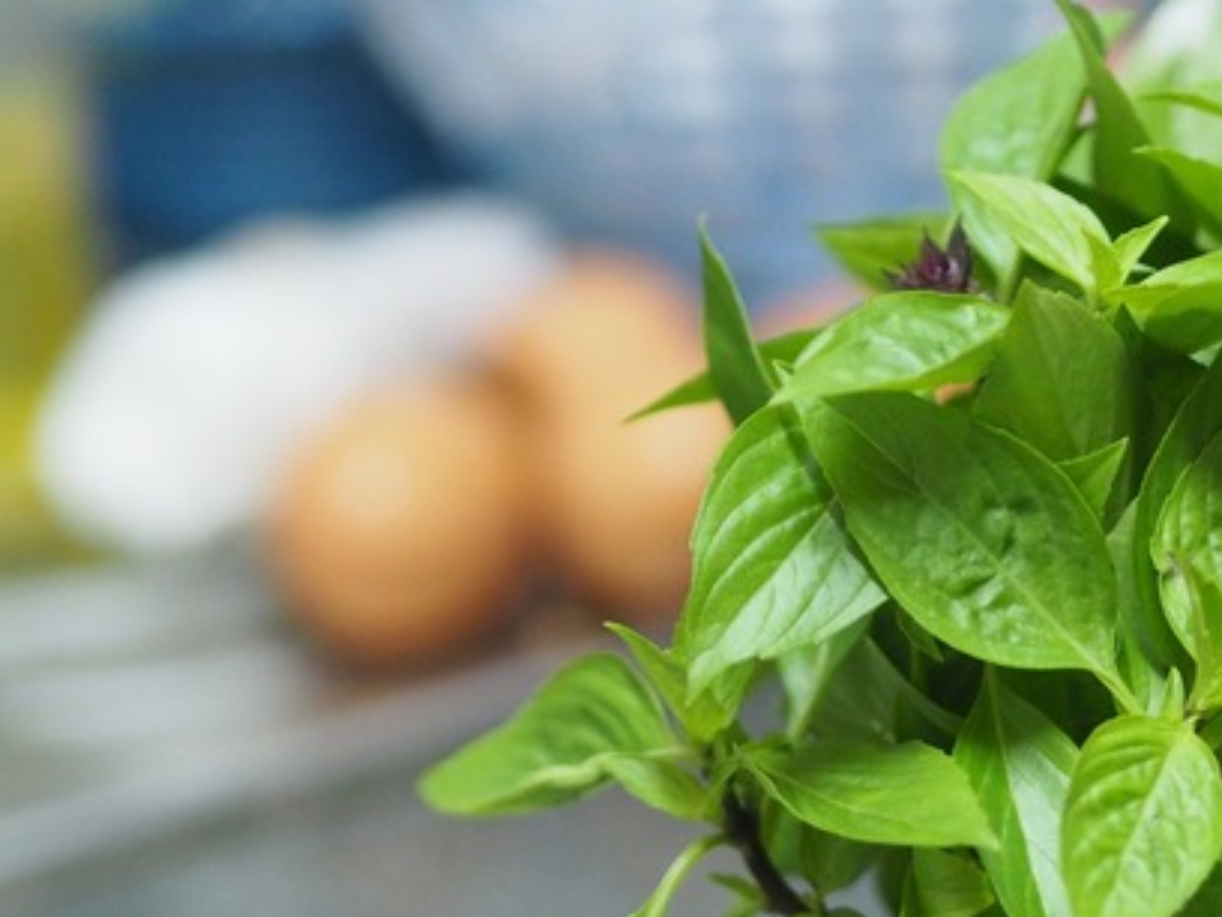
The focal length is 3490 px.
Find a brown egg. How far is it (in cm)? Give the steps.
Pixel: (594, 439)
Endpoints: (594, 253), (633, 618)
Span in the image = √((633 − 594)² + (618 − 253)²) = 367 px
Physical span ≈ 6.2 cm
Distance from the camera = focal length × physical span / span in the image = 3490 × 6.2 / 367 = 59.0 cm
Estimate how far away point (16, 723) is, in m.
0.60
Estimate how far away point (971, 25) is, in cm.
58.7
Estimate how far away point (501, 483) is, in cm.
58.9
